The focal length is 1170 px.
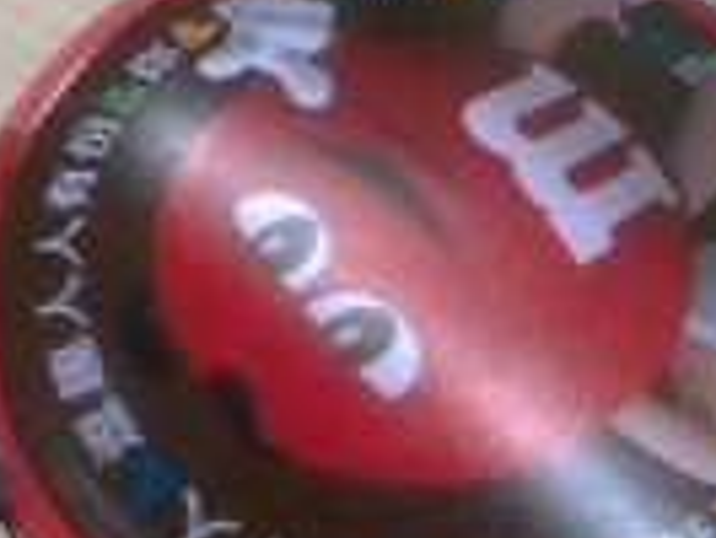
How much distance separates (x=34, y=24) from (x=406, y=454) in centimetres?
34.6

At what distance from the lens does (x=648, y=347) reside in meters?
0.08

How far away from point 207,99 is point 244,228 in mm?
12

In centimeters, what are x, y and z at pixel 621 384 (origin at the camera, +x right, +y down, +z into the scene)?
(1.7, 0.7, 7.7)

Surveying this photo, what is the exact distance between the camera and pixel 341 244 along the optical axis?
81mm

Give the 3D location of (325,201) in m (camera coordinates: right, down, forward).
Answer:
(-0.002, -0.005, 0.083)

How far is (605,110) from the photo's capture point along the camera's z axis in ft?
0.29

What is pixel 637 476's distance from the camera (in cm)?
7.5

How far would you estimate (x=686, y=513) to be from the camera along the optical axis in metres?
0.07

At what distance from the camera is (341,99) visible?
87 millimetres

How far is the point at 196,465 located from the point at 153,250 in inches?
0.62

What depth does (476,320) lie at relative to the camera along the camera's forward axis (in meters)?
0.08

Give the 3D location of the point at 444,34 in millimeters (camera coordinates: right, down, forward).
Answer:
(7, -18, 90)

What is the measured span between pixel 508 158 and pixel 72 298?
0.03 meters

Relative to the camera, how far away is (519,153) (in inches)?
3.37

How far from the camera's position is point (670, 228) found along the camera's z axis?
0.274 feet
